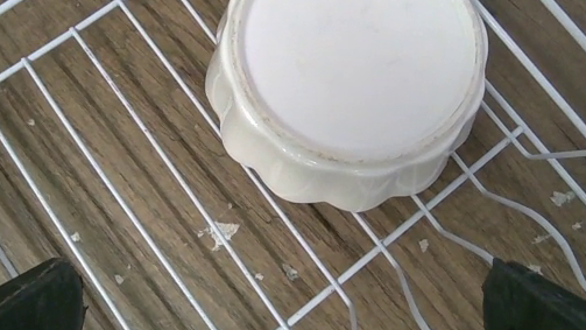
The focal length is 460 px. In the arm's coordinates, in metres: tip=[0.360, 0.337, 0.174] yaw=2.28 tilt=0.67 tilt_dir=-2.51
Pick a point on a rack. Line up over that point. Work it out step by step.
Rack: pixel (111, 79)
Spot straight below the gripper: (264, 252)
Offset right in the image ≈ -0.083 m
Offset up in the image ≈ 0.089 m
Image right, in the arm's axes = (cos(yaw), sin(yaw)) = (cos(2.28), sin(2.28)) = (-0.651, 0.759)
Image up, in the arm's axes = (-sin(yaw), cos(yaw)) = (-0.759, -0.651)
Move = offset right × image right + offset up × image up = -0.083 × (-0.651, 0.759) + 0.089 × (-0.759, -0.651) = (-0.014, -0.121) m
New position = tip + move = (0.360, 0.337) + (-0.014, -0.121) = (0.346, 0.216) m
Distance to move = √((-0.014)² + (-0.121)²) = 0.122 m
Lined up already (within 0.02 m)? 0.122 ≥ 0.02, so no
